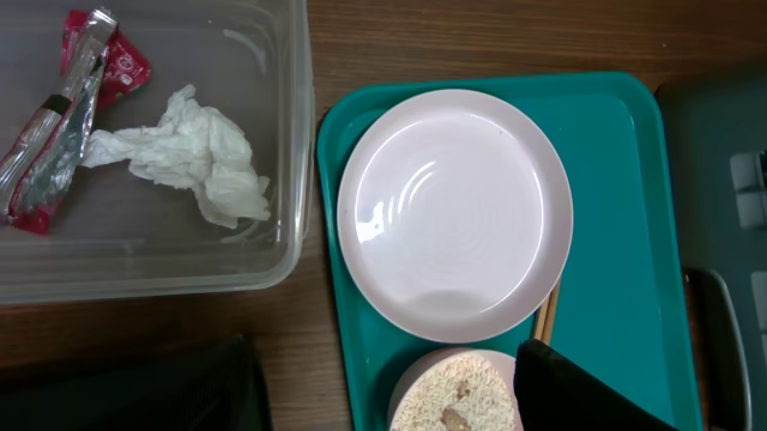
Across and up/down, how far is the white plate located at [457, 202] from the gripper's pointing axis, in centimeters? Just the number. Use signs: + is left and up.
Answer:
-5.6, -5.2
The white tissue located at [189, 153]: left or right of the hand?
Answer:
left
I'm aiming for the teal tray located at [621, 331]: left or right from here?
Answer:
right
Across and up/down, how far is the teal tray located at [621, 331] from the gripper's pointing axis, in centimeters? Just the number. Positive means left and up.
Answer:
-21.0, -17.0
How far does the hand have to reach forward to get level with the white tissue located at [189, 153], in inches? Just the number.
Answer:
5.8
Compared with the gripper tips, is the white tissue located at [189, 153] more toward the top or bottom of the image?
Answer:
top
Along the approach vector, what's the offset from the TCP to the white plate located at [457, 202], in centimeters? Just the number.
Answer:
20.6
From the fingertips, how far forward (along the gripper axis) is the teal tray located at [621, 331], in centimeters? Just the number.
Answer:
19.2
